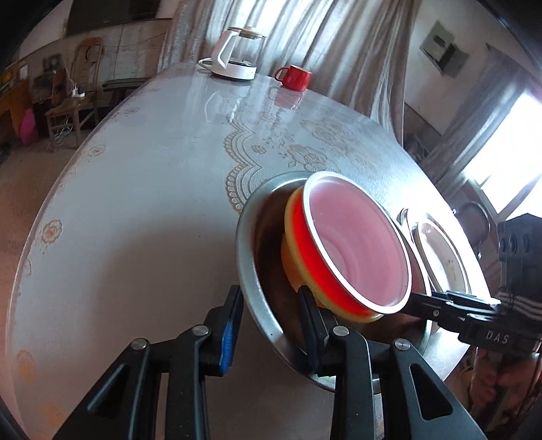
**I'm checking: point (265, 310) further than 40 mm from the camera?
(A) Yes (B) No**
A

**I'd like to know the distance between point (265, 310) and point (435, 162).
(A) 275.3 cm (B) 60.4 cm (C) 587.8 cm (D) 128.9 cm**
A

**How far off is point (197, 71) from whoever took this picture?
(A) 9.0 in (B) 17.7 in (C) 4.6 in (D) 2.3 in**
B

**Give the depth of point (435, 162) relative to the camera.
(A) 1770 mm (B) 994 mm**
A

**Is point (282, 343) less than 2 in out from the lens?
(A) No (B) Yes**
A

